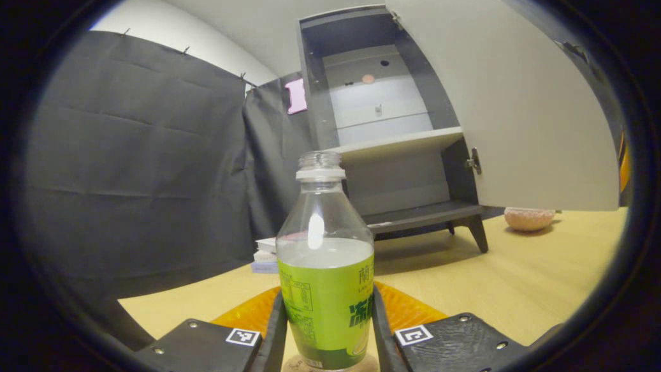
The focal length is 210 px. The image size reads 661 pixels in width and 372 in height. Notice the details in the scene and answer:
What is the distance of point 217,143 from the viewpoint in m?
1.093

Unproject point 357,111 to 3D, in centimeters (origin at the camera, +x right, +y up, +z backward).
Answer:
(11.3, 33.7, -76.5)

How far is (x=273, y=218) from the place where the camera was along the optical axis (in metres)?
1.150

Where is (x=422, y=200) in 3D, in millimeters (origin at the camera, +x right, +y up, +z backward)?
(340, -61, -694)

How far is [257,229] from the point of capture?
117.1 centimetres

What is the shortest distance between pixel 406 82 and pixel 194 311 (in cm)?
110.3

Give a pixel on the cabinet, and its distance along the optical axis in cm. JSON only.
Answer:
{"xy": [387, 138], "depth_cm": 45.1}

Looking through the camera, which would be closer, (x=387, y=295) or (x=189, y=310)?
(x=387, y=295)

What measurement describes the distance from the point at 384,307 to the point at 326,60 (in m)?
1.058

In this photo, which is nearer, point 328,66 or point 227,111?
point 328,66

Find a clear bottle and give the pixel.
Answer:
(325, 272)

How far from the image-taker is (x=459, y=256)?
42.1 cm

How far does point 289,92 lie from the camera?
4.405 ft

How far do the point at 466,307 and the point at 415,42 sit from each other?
79.6cm

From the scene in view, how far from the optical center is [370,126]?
75.0 cm

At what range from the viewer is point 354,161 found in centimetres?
61.3

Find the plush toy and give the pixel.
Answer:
(528, 218)

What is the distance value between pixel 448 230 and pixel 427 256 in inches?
10.89

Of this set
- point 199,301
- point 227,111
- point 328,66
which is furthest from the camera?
point 227,111

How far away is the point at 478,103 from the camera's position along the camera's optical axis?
291mm
